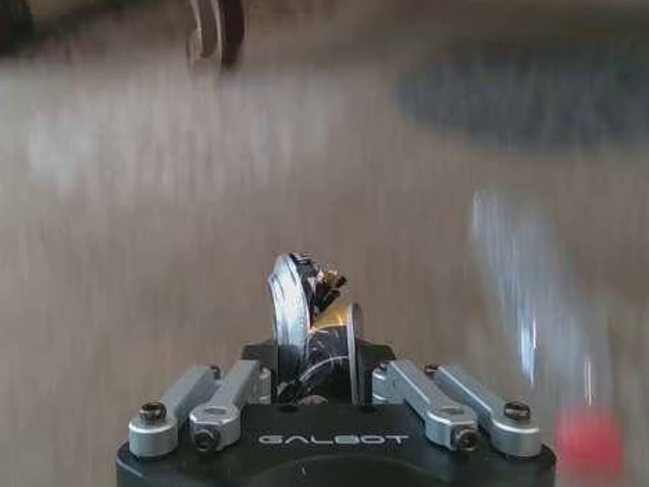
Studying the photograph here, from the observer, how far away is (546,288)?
48.0 cm

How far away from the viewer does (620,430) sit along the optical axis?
365 mm

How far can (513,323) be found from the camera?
44.8 centimetres

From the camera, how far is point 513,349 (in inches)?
16.78
